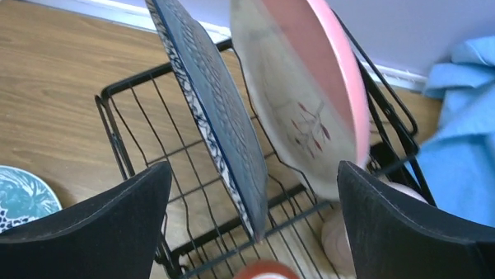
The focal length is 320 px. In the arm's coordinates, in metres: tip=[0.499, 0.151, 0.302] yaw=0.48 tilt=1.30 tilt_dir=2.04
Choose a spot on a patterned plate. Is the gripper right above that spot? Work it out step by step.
Patterned plate: at (28, 199)
Where the gripper would land: (252, 185)
Offset right in the picture ≈ -0.274 m
Offset up in the picture ≈ 0.041 m, ignoring height (the point only appears below the landing spot because of the viewpoint)
Picture right, in the arm's axes = (cos(yaw), sin(yaw)) = (cos(0.48), sin(0.48)) = (0.887, 0.462)
Picture up, in the arm's axes = (-sin(yaw), cos(yaw)) = (-0.462, 0.887)
Move = offset right * picture right + offset up * picture up = -0.274 * (0.887, 0.462) + 0.041 * (-0.462, 0.887) = (-0.262, -0.090) m
New position = tip + move = (0.499, 0.151) + (-0.262, -0.090) = (0.237, 0.061) m
Distance to move = sqrt((-0.262)^2 + (-0.090)^2) = 0.277 m
Lined up (within 0.02 m)? 0.277 >= 0.02, so no
